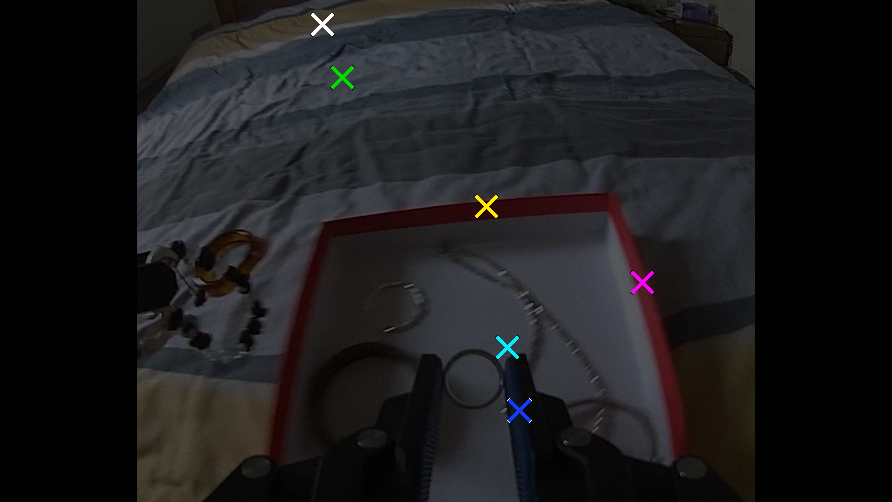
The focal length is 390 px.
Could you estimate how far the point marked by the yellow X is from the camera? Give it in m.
0.254 meters
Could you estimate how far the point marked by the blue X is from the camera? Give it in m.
0.089 meters
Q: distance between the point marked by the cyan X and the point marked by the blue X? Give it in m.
0.135 meters
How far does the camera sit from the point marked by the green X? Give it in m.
0.669 meters
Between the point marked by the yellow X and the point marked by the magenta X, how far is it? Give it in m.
0.112 meters
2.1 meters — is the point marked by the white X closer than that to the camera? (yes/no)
Yes
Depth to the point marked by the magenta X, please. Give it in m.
0.192 meters
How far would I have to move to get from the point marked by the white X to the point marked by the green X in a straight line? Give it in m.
0.687 meters
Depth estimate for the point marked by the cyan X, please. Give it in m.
0.222 meters
